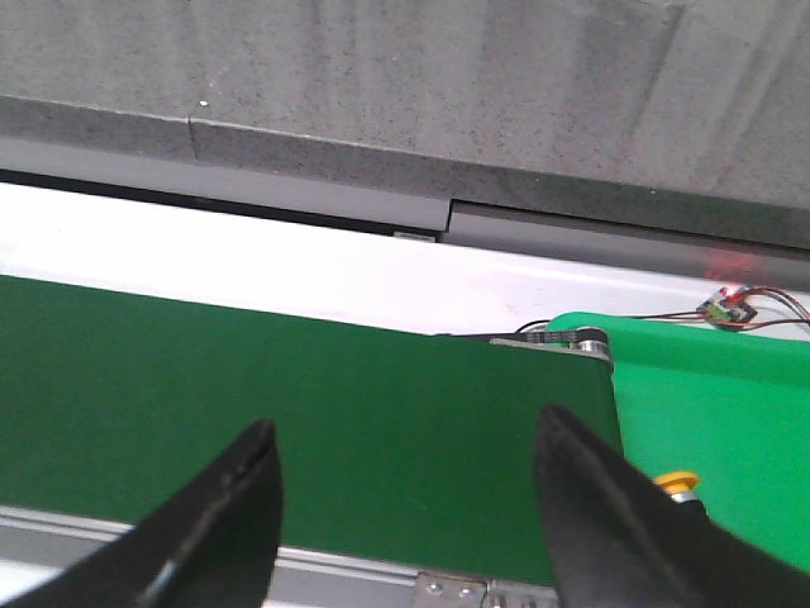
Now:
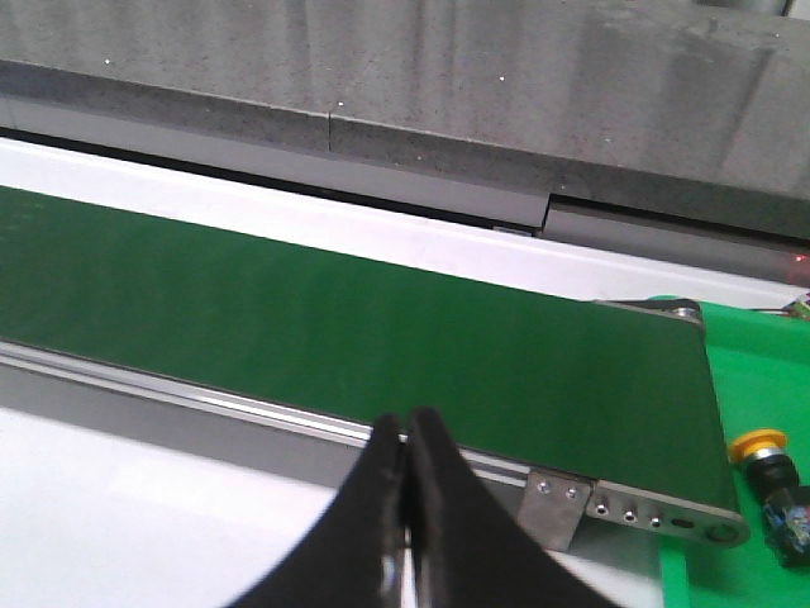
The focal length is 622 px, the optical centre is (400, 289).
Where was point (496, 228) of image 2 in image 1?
[397, 234]
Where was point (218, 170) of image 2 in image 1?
[66, 181]
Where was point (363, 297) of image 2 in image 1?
[226, 363]
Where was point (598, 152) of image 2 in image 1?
[498, 151]
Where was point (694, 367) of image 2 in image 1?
[601, 420]
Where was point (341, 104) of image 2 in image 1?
[204, 103]
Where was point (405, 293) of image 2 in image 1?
[277, 353]
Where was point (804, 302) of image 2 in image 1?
[717, 302]
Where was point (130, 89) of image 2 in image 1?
out of view
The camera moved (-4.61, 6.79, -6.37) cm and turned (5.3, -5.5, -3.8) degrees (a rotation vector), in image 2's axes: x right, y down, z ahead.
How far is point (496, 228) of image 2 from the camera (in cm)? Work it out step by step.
Same point in image 1: (397, 234)
Lens distortion: small
With the camera's turn undone = (397, 234) rotated by (-5.3, 5.5, 3.8) degrees = (459, 293)
Parallax in y = 293 - 228 = 65 px
Pixels from centre = 293 - 289 = 4 px
Depth = (focal length * move down - pixels from centre * move ahead) / parallax = (622 * 6.79 - 4 * (-6.37)) / 65 = (4223.38 - (-25.48)) / 65 = 4248.86 / 65 = 65.4 cm
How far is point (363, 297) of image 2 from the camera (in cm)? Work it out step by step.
Same point in image 1: (226, 363)
Lens distortion: small
With the camera's turn undone = (226, 363) rotated by (-5.3, 5.5, 3.8) degrees = (281, 410)
Parallax in y = 410 - 297 = 113 px
Pixels from centre = 410 - 289 = 121 px
Depth = (focal length * move down - pixels from centre * move ahead) / parallax = (622 * 6.79 - 121 * (-6.37)) / 113 = (4223.38 - (-770.77)) / 113 = 4994.15 / 113 = 44.2 cm
